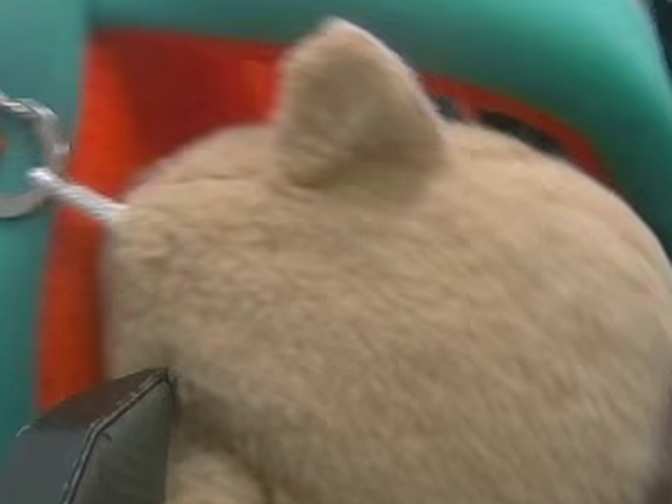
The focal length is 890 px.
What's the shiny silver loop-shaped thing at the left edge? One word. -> Ring
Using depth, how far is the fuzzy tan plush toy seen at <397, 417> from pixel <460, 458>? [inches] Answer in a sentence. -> Measured in 3D, the distance from the fuzzy tan plush toy seen at <397, 417> to pixel <460, 458> is 0.3 in.
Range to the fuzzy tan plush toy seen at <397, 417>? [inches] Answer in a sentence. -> The distance between the lens and the fuzzy tan plush toy seen at <397, 417> is 3.5 in.
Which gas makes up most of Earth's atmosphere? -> Nitrogen
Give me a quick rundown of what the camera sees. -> A fuzzy tan plush with a pointed ear fills most of the view, with a white cord running from it to a metal ring on the left. Behind it are smooth teal and bright orange-red surfaces. A dark gripper finger pokes in at the lower left, and the image is a bit blurry.
